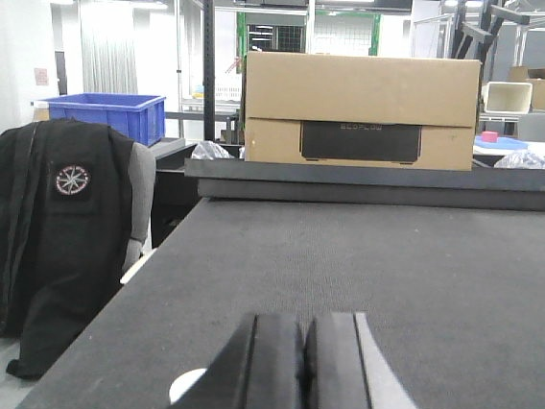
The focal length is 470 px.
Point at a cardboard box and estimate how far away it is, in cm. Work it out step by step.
Location: (361, 105)
Opposite edges: (245, 106), (476, 116)
Apparent size = sqrt((476 - 245)**2 + (116 - 106)**2) = 231 px
Real size ~ 47.0 cm
Depth = focal length * real size / apparent size = 470 * 47.0 / 231 = 95.6 cm
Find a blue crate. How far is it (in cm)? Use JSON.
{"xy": [105, 111], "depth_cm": 150.4}
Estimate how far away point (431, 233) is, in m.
0.79
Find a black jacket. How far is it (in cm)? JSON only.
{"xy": [62, 240], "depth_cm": 104.5}
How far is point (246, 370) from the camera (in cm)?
8.7
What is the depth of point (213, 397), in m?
0.08
